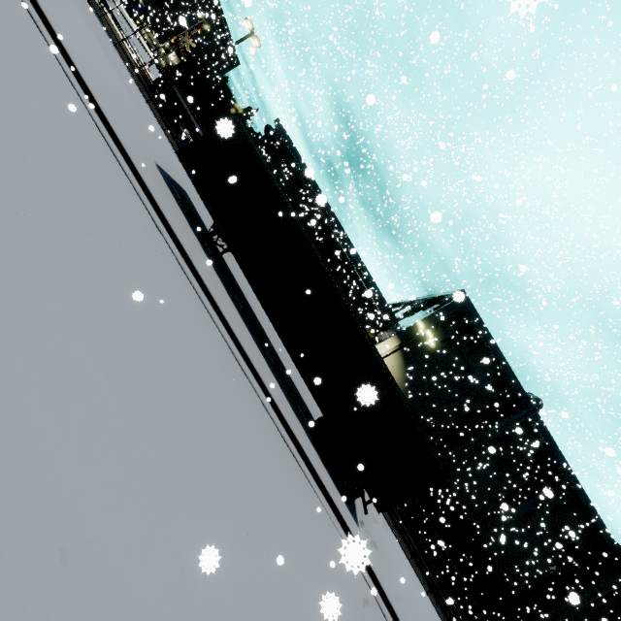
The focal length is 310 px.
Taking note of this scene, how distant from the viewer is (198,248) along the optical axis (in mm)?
11055

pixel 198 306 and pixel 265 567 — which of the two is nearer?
pixel 265 567

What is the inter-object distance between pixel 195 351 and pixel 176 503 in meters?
3.48

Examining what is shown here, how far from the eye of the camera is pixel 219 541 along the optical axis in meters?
4.42

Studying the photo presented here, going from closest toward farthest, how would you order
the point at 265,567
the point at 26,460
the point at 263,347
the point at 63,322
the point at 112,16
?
the point at 26,460
the point at 63,322
the point at 265,567
the point at 263,347
the point at 112,16

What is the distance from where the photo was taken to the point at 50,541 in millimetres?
2568

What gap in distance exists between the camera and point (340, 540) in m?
9.18

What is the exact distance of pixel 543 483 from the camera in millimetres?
30188

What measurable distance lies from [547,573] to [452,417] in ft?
57.3

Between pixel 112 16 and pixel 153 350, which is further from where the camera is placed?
pixel 112 16

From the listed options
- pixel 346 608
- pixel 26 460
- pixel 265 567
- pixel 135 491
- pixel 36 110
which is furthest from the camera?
pixel 346 608

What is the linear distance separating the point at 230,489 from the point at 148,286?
433 cm

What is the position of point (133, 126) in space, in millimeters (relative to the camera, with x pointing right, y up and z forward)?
(-6777, 7037, 11883)

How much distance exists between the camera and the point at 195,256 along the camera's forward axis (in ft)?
33.3

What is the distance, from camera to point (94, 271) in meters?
5.12

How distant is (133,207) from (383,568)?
46.8 ft

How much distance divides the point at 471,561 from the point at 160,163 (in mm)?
41624

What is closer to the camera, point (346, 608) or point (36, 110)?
point (36, 110)

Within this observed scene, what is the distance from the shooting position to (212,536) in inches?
171

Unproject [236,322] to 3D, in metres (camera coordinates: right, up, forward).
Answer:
(-2.50, -0.41, 10.45)

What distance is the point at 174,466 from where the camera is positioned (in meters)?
4.41

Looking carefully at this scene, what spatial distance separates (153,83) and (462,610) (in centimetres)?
5235

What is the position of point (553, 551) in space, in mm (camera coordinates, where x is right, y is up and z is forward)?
(23692, -23503, 30266)
